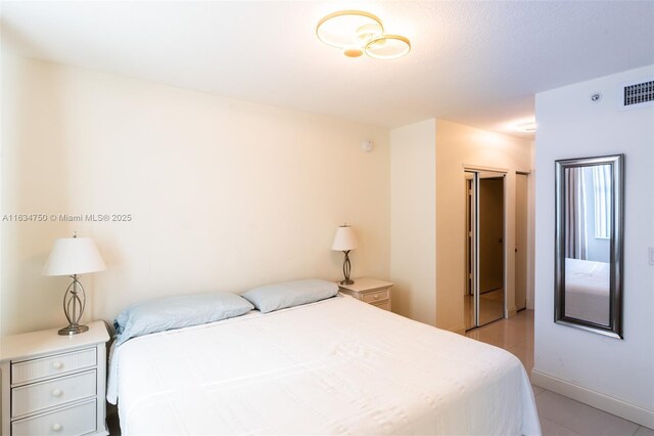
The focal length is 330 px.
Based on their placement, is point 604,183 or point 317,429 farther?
point 604,183

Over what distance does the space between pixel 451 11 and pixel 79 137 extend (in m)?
2.58

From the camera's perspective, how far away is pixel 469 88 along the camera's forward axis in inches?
109

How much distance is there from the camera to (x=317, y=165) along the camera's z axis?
3586 millimetres

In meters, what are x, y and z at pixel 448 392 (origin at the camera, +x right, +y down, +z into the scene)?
(0.57, 0.81, 1.53)

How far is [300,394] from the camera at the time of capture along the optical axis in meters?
1.53

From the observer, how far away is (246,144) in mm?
3096

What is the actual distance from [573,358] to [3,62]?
15.6 feet

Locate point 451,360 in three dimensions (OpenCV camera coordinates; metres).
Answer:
(0.69, 0.79, 1.82)

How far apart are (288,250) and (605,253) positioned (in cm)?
269

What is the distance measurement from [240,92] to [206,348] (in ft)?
6.84

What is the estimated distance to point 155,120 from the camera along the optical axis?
264 cm

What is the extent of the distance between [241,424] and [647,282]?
2856mm

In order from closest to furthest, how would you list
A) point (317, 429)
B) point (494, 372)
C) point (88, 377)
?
point (317, 429), point (494, 372), point (88, 377)

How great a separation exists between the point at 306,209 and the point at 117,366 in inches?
82.3

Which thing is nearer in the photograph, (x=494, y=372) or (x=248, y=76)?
(x=494, y=372)

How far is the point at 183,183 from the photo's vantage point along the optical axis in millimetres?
2768

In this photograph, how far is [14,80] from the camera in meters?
2.17

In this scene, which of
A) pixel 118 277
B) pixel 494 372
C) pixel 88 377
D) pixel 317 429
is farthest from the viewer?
pixel 118 277

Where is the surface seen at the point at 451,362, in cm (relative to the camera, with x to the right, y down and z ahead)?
(68, 80, 180)

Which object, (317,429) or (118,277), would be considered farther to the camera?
(118,277)

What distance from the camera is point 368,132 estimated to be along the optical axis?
402cm

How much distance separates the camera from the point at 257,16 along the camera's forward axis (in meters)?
1.75
